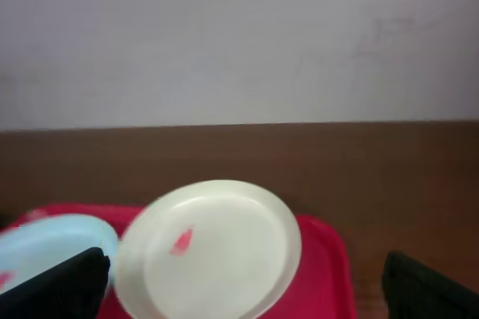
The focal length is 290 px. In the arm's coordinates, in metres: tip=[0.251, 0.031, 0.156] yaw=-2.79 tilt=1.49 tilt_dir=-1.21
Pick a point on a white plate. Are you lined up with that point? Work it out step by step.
White plate: at (210, 248)
Where the gripper would land, going straight down: below the image
Offset right in the image ≈ -0.049 m
Offset up in the image ≈ 0.155 m
Image right, in the arm's axes = (cos(yaw), sin(yaw)) = (cos(-2.79), sin(-2.79)) = (-0.939, -0.344)
Image up, in the arm's axes = (-sin(yaw), cos(yaw)) = (0.344, -0.939)
Move = offset right × image right + offset up × image up = -0.049 × (-0.939, -0.344) + 0.155 × (0.344, -0.939) = (0.099, -0.129) m
Goal = tip + move = (0.251, 0.031) + (0.099, -0.129) = (0.350, -0.098) m
Distance to move = √(0.099² + (-0.129)²) = 0.163 m
Lined up (within 0.02 m)? 0.163 ≥ 0.02, so no
